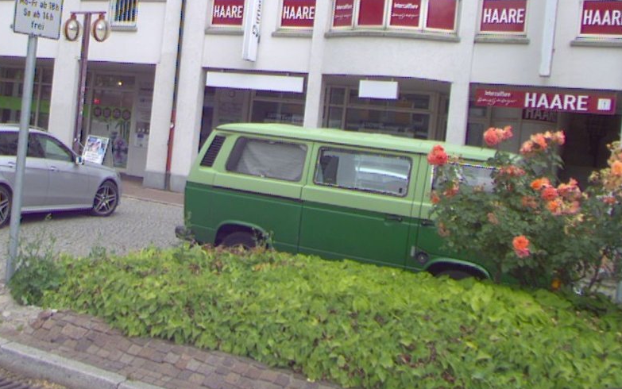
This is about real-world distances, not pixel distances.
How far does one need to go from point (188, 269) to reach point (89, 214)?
7.68 meters

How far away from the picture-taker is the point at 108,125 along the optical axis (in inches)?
914

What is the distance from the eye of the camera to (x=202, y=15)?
62.2 ft

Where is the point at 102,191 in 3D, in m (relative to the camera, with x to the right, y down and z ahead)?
(-3.71, -0.03, 13.67)

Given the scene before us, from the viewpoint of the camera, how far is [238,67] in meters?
18.7

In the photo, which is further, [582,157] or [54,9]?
[582,157]

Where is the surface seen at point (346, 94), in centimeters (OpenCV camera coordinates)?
(86, -248, 2059)

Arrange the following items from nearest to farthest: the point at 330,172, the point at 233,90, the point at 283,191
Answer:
the point at 283,191
the point at 330,172
the point at 233,90

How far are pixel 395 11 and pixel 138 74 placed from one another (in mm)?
8726

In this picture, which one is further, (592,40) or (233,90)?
(233,90)

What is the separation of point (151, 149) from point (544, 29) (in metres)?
9.26

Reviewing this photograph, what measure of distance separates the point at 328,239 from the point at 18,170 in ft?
16.6

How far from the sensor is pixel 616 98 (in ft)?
53.1

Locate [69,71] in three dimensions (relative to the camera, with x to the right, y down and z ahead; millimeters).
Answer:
(-6466, -3178, 20283)

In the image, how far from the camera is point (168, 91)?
1930cm

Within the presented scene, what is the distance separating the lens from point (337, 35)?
690 inches

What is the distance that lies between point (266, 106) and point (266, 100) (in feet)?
9.64

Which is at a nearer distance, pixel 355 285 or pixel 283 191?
pixel 355 285

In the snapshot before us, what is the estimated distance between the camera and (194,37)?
19.0 meters

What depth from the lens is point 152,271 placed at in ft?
19.9

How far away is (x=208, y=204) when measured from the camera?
951 cm

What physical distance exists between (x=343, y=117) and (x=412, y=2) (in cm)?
426

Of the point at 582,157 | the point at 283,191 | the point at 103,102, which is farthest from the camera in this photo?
the point at 103,102
